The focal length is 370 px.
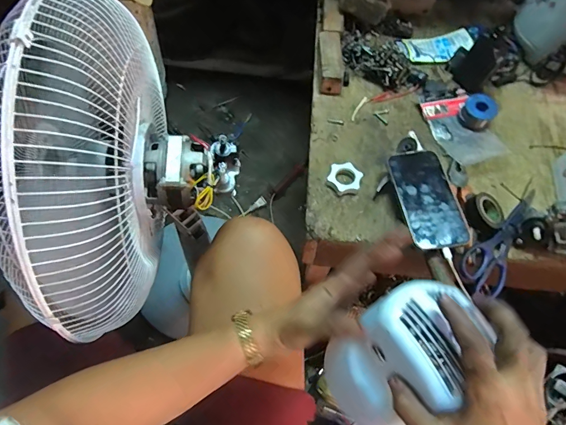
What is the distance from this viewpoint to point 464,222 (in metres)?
0.551

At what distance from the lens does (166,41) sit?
3.386 feet

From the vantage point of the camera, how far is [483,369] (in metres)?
0.274

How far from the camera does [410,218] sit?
1.815 feet

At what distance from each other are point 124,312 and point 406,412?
0.326 meters

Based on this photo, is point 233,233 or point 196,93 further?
point 196,93

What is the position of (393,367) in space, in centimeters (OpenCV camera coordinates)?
(9.5, 13.4, 32.7)

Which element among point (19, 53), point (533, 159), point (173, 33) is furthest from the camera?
point (173, 33)

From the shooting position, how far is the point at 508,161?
0.646 metres

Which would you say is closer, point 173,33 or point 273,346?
point 273,346

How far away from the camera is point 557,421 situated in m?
0.603

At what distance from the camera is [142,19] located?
0.836 metres

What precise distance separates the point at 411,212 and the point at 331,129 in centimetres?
21.0

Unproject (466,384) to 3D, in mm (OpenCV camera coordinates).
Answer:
(133, 126, 280)

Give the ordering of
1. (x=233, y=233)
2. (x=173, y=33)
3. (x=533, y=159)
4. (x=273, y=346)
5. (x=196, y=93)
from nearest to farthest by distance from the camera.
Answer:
(x=273, y=346) → (x=233, y=233) → (x=533, y=159) → (x=173, y=33) → (x=196, y=93)

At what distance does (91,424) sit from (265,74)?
41.29 inches

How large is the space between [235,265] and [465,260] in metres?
0.318

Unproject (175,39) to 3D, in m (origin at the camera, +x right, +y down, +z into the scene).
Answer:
(-0.302, -0.478, 1.036)

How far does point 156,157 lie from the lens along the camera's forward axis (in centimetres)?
44.2

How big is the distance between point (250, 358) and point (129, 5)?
2.498 ft

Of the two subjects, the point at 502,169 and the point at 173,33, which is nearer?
the point at 502,169

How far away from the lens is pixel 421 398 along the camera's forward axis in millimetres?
304

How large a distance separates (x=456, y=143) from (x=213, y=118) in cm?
67.9
